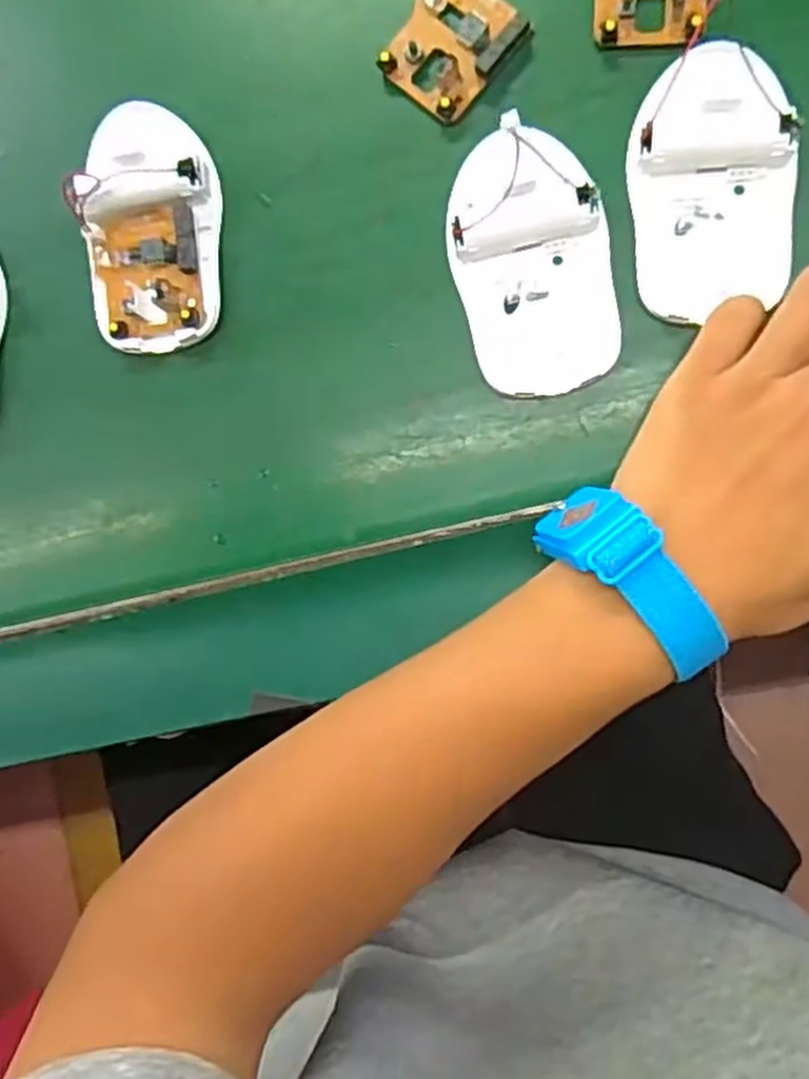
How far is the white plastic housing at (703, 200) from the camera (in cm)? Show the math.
Edges: (718, 40), (699, 326)
Actual span ~ 10.4 cm
Span in the image = sqrt((718 - 699)**2 + (326 - 40)**2) = 287 px
Focal length ~ 830 px
Depth = focal length * actual span / span in the image = 830 * 10.4 / 287 = 30.1 cm
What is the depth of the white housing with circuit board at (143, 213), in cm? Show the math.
Edges: (122, 104), (181, 349)
Actual span ~ 10.2 cm
Span in the image = sqrt((181 - 122)**2 + (349 - 104)**2) = 252 px
Depth = focal length * actual span / span in the image = 830 * 10.2 / 252 = 33.6 cm
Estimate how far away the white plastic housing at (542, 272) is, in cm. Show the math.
Edges: (503, 114), (568, 393)
Actual span ~ 10.7 cm
Span in the image = sqrt((568 - 503)**2 + (393 - 114)**2) = 286 px
Depth = focal length * actual span / span in the image = 830 * 10.7 / 286 = 31.1 cm
